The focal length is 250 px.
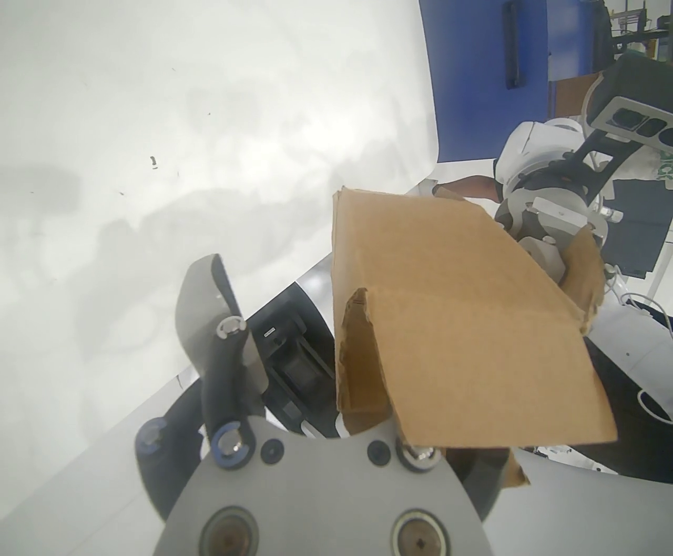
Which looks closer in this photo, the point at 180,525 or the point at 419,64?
the point at 180,525

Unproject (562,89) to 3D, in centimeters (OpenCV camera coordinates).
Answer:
(49.7, -39.7, 47.7)

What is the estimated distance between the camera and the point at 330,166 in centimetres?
37.6

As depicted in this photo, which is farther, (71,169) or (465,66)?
(465,66)

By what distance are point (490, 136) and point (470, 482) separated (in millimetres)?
640

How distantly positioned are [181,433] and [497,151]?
2.242ft

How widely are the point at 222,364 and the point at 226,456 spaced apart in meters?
0.03

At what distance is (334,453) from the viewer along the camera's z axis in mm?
60

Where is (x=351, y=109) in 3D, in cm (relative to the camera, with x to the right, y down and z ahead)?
(3.8, -25.4, 37.3)

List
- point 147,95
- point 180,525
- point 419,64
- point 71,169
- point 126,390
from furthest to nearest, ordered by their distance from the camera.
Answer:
point 419,64, point 126,390, point 147,95, point 71,169, point 180,525

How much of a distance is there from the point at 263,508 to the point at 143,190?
28.5 centimetres

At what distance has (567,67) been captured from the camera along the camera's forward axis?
0.52 metres

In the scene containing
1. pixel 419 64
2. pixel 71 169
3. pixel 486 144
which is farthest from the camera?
pixel 486 144

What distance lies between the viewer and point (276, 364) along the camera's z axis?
0.85m

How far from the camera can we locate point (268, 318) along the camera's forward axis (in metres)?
0.84

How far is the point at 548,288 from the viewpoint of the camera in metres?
0.09

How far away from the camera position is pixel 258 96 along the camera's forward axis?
286 mm

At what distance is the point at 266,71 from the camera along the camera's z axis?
0.28m

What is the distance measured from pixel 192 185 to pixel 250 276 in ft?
0.42

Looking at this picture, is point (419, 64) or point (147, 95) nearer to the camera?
point (147, 95)

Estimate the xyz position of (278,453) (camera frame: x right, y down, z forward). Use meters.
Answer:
(-0.012, 0.043, 0.061)

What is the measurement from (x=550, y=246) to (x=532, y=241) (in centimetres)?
1.2

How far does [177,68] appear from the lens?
0.23 m
